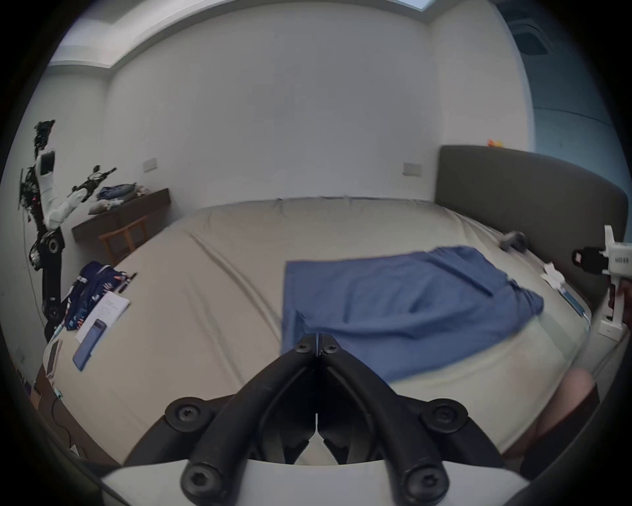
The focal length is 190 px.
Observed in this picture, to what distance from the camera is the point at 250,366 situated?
0.828ft

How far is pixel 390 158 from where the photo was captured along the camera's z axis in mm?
1236

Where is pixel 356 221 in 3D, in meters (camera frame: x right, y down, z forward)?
(0.192, -0.156, 0.870)

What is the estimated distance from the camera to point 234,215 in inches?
39.98

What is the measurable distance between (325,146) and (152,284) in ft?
4.186

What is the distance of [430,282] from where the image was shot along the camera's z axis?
1.415 feet

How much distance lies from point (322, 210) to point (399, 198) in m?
0.737

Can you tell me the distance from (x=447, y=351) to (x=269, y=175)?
137.2 centimetres

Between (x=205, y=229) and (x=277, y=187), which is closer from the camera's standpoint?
(x=205, y=229)

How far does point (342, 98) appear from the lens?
1018 millimetres

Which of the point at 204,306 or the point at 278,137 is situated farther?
the point at 278,137

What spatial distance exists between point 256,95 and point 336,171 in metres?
0.827

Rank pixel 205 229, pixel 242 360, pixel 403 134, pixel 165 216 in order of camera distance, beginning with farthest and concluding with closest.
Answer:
pixel 165 216 > pixel 403 134 > pixel 205 229 > pixel 242 360

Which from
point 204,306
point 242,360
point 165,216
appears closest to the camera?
point 242,360

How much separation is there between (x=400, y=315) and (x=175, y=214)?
5.742 ft

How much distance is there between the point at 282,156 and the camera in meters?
1.198

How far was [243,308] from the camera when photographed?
0.371 metres

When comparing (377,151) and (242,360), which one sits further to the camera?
(377,151)

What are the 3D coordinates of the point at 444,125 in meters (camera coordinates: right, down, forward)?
(1.051, -1.056, 1.057)

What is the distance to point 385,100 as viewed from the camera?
3.341 feet

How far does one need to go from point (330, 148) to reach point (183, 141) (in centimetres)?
114.4

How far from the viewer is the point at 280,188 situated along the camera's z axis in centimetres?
130.3

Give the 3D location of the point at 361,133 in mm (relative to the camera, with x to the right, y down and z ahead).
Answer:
(326, -867, 1147)
